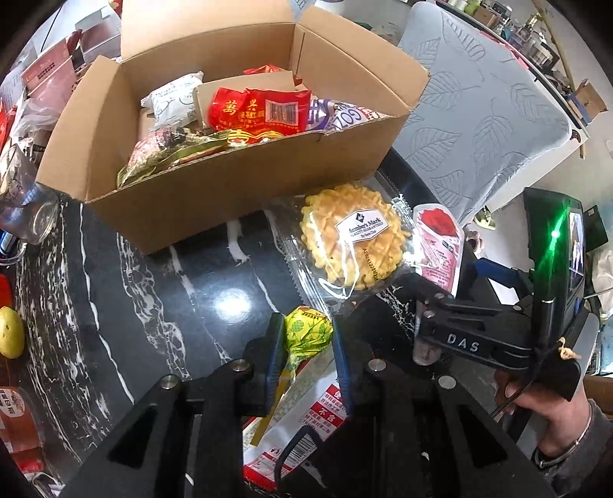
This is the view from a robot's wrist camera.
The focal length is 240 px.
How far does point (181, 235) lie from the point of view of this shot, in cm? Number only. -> 16.6
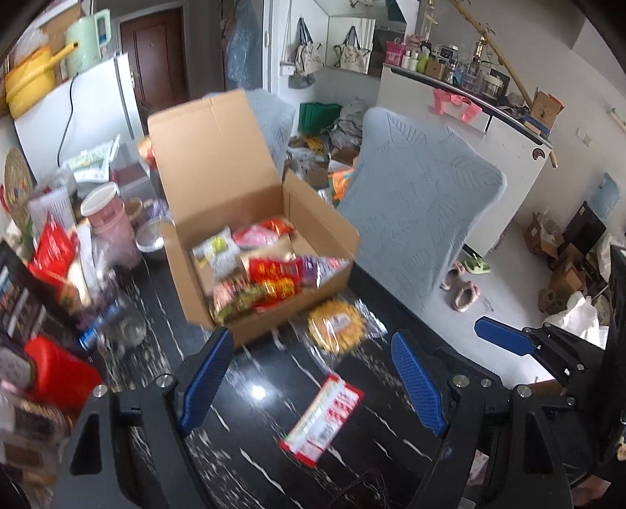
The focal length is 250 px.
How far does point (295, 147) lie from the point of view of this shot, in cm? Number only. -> 207.2
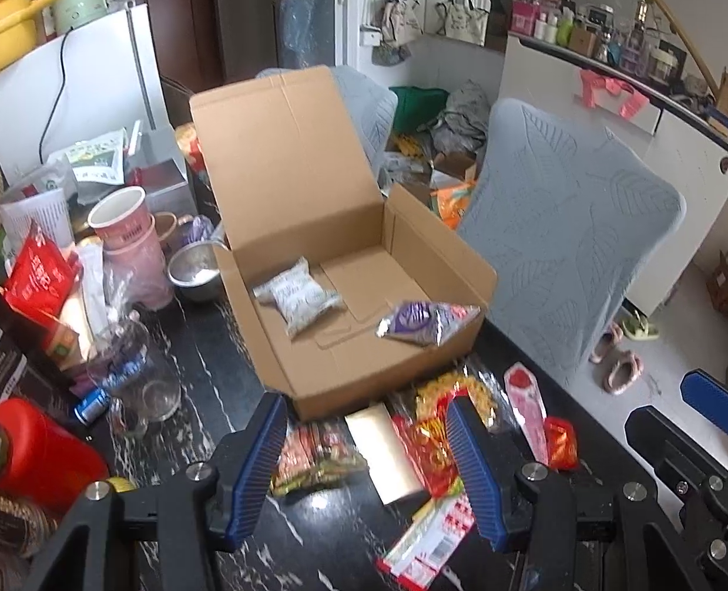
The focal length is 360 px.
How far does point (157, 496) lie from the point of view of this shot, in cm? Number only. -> 6.6
